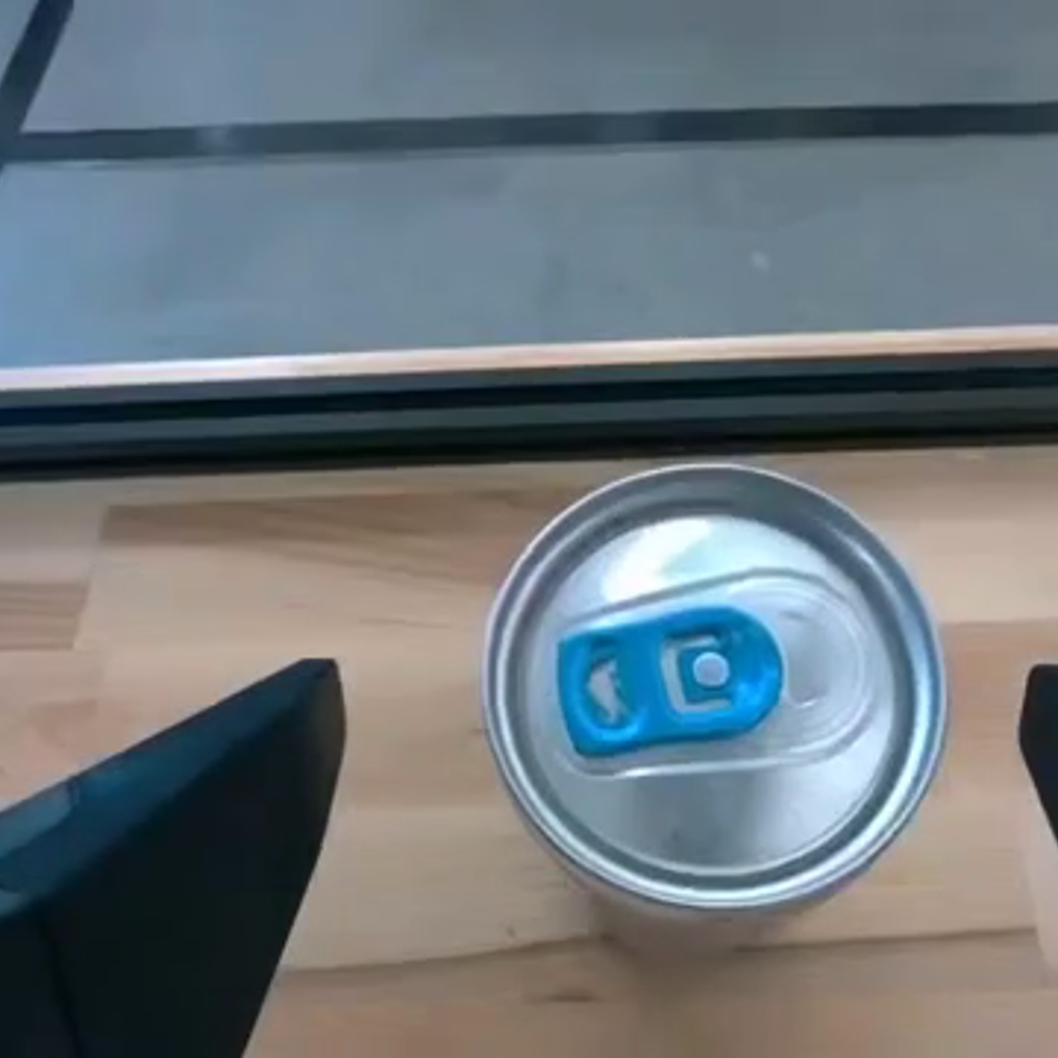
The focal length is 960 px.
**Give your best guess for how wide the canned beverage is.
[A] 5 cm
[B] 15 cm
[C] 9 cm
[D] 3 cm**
A

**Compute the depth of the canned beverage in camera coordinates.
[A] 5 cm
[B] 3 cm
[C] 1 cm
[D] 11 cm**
D

